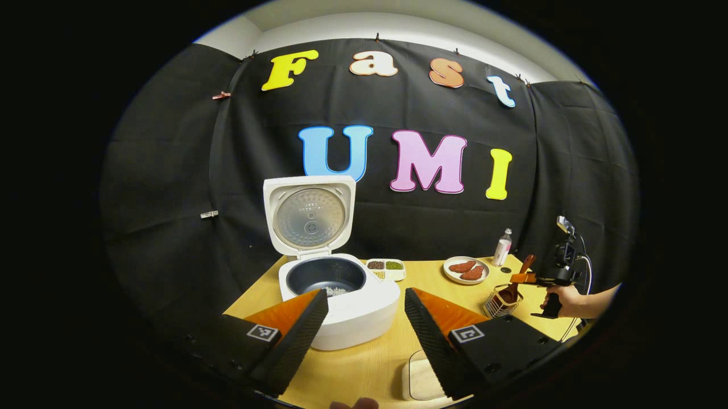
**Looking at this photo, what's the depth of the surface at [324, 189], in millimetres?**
432

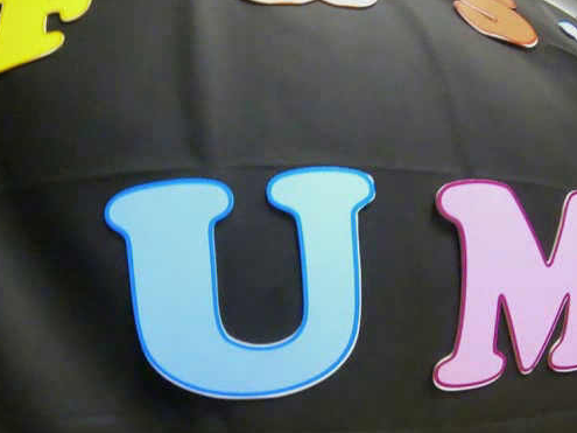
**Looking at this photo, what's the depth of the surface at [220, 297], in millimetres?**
407

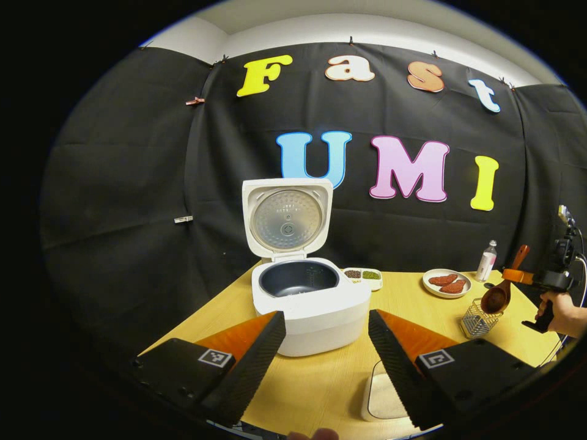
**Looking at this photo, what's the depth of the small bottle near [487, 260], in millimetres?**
459

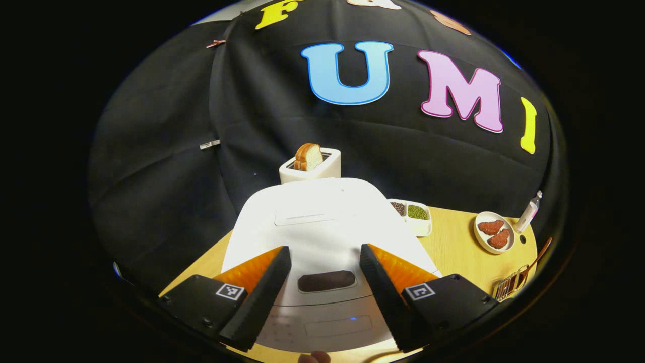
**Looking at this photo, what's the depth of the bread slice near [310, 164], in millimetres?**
411

